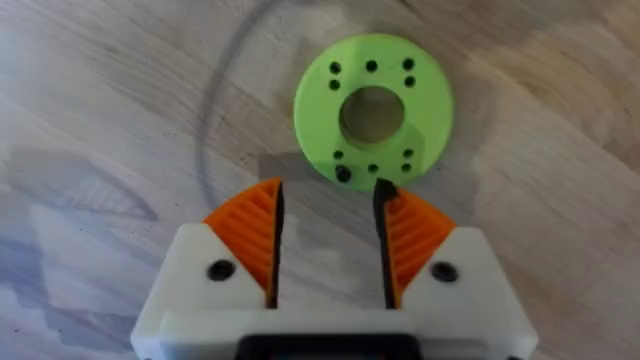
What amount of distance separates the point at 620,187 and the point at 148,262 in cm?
32.6

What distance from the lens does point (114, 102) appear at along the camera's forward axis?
228 mm

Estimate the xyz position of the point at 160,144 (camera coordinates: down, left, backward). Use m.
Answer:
(-0.020, 0.106, -0.237)

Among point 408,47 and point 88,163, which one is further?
point 88,163

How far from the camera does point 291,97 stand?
220 mm

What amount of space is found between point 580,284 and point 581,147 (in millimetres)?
105

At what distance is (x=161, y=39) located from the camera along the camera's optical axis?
0.695ft

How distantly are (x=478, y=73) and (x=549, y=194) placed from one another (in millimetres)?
93

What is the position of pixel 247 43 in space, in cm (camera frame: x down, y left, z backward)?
(-7.5, 4.4, -20.9)

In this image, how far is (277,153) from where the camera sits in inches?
9.22

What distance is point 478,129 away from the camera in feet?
0.720

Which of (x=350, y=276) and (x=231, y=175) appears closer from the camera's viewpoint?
(x=231, y=175)

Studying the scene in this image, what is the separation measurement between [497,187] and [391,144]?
8.0 centimetres

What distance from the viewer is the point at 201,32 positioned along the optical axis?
20.9cm

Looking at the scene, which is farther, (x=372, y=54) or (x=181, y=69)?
(x=181, y=69)

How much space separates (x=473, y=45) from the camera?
0.661 ft

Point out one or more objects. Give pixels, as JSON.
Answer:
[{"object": "lime-green ring disc", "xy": [372, 111]}]

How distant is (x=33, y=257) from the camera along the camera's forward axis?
28.2 centimetres
